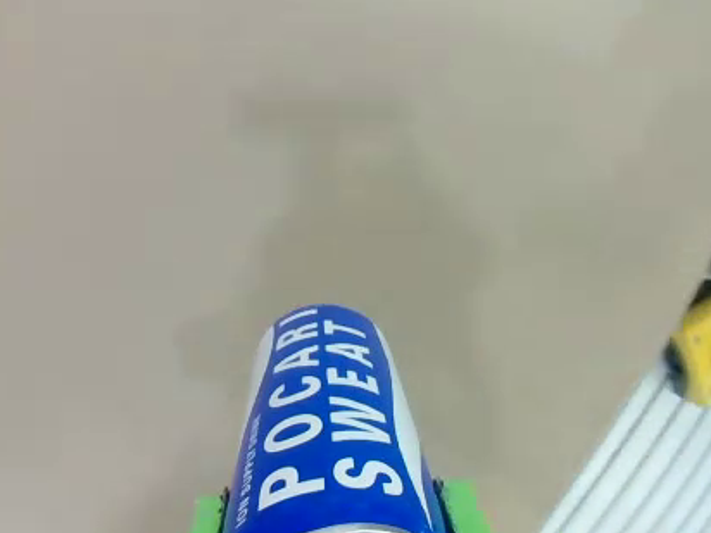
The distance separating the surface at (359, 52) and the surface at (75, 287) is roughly 19 centimeters.
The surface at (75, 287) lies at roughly 31 centimeters from the camera.
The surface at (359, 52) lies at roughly 32 centimeters from the camera.
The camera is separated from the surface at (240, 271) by 32 centimeters.
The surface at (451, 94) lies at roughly 32 centimeters from the camera.
